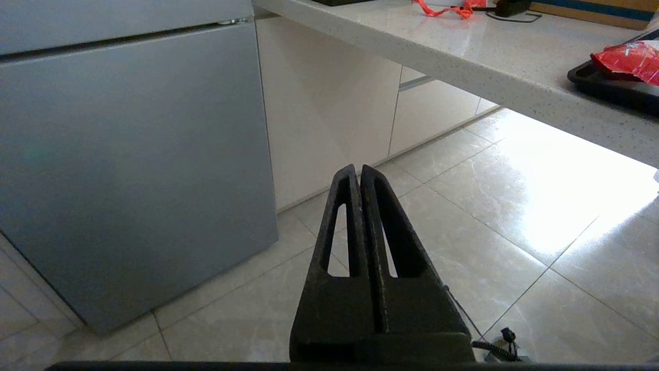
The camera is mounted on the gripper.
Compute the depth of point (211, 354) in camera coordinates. 0.894 m
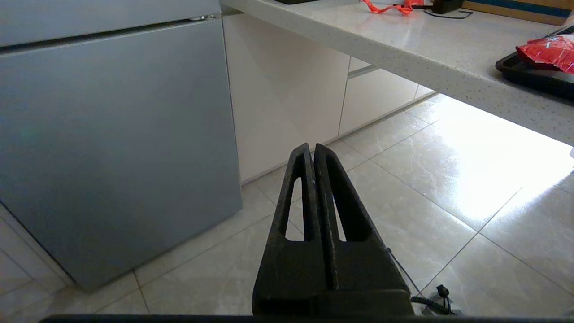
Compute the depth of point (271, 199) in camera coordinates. 1.192 m
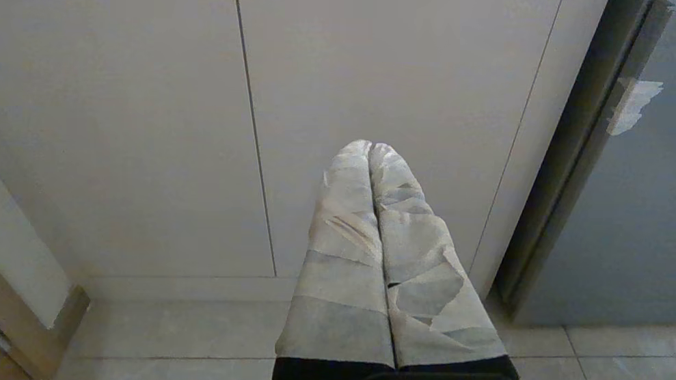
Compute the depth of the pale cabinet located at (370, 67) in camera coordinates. 0.756 m
